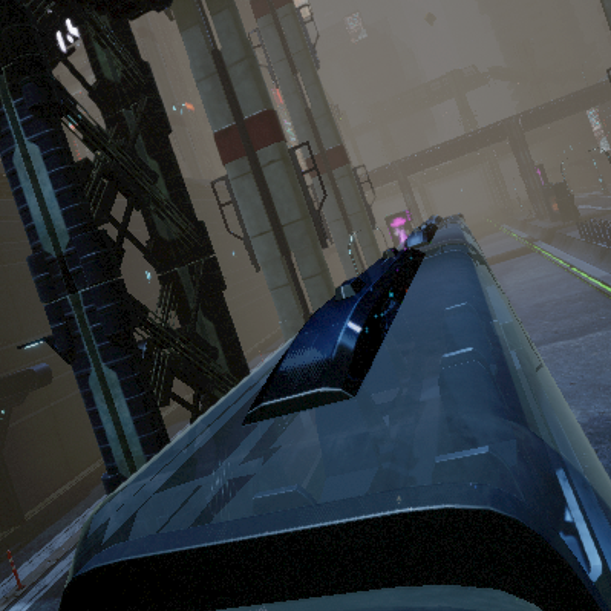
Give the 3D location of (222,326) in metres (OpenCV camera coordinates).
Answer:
(-1.44, 0.32, 8.74)

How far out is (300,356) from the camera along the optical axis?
9.38 feet

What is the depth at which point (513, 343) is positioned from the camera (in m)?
4.38

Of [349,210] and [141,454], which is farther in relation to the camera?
[349,210]

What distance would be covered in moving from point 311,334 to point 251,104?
13645 millimetres

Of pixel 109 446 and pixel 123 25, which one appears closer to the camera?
pixel 109 446

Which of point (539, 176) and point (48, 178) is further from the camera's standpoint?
point (539, 176)

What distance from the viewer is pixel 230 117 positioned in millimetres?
15232

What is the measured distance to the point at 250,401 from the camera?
8.69 metres

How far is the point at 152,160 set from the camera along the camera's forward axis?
8445 mm

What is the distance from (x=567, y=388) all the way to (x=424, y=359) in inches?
358

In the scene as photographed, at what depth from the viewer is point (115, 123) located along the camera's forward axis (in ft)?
27.8

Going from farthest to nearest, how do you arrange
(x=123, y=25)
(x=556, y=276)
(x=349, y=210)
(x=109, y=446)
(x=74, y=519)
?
(x=556, y=276) > (x=349, y=210) > (x=74, y=519) > (x=123, y=25) > (x=109, y=446)

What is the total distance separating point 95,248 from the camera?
6.08 metres

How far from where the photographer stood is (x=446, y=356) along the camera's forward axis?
4760mm

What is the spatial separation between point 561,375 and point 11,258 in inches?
847

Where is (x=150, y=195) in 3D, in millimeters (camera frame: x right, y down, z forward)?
(-2450, -1777, 7650)

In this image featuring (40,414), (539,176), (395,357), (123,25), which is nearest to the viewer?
(395,357)

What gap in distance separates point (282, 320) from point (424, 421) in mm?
10151

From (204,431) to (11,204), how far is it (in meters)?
12.8

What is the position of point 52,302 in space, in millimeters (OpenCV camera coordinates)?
(-3219, -77, 6367)

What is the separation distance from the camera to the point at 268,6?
2419 cm

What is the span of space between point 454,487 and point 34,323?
22.8 metres
